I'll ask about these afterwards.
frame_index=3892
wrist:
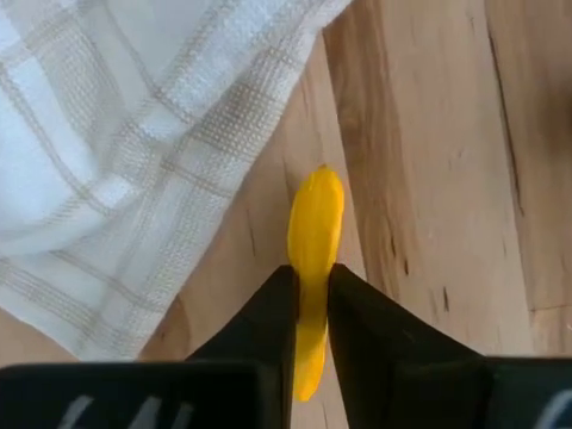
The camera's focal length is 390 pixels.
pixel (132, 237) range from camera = 0.110 m
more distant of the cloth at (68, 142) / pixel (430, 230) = pixel (430, 230)
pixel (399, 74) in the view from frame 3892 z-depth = 0.107 m
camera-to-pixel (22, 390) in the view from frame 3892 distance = 0.035 m
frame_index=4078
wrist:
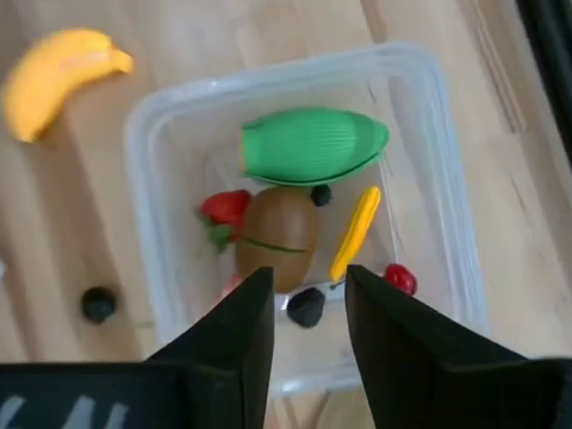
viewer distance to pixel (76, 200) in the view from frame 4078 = 0.273 m
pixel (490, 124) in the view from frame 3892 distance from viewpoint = 0.106 m
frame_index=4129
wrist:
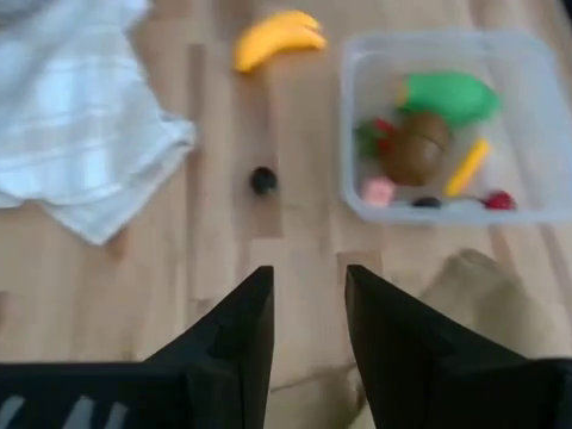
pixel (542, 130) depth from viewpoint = 0.370 m
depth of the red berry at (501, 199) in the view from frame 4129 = 0.331 m
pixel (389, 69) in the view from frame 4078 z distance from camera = 0.257 m
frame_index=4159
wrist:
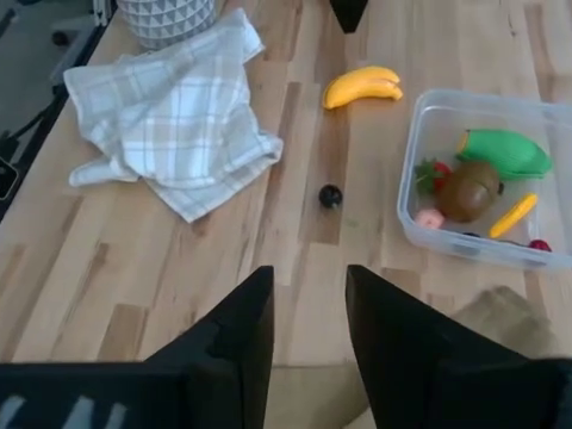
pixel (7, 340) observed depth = 0.385 m
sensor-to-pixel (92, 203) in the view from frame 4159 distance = 0.454 m
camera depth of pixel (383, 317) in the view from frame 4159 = 0.076 m
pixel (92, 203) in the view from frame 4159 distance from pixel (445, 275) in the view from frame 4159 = 0.400 m
